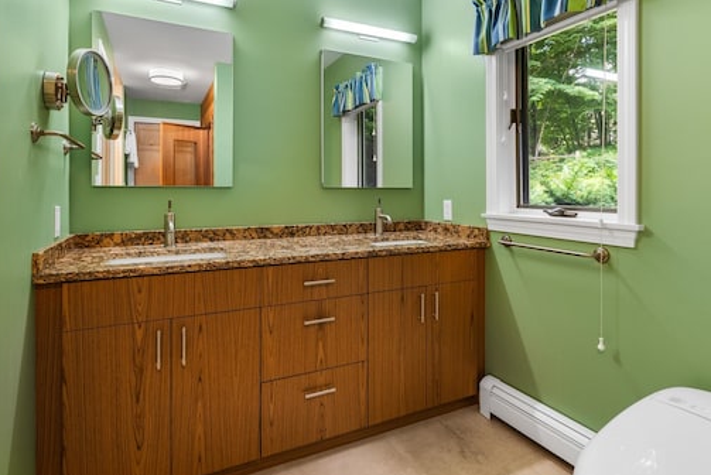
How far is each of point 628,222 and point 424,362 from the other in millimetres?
1054

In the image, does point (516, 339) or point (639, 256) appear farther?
point (516, 339)

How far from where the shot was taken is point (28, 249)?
1256 millimetres

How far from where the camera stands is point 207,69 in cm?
206

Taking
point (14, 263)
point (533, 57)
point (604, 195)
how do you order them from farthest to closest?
1. point (533, 57)
2. point (604, 195)
3. point (14, 263)

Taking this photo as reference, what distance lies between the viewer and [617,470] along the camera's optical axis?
3.30 feet

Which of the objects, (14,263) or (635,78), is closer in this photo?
(14,263)

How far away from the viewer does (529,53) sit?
2074 mm

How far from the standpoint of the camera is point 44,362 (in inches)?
52.9

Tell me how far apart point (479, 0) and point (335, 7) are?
79 centimetres

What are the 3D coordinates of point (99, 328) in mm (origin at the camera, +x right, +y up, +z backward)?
(-855, -304, -1392)

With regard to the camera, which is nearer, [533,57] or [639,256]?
[639,256]

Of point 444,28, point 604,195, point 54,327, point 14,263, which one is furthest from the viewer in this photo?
point 444,28

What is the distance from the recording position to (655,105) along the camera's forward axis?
1.46 m

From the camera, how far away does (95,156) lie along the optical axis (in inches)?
72.7

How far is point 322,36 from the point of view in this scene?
232cm

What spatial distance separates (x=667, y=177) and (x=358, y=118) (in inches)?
59.6

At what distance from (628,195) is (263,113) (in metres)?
1.69

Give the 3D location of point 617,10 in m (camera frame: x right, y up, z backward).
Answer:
(0.97, 0.85, -1.57)

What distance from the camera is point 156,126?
1980 millimetres

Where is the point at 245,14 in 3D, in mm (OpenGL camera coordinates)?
(-567, 1140, -2130)

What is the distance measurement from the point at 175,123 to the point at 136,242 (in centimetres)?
60

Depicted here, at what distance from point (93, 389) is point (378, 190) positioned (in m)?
1.72
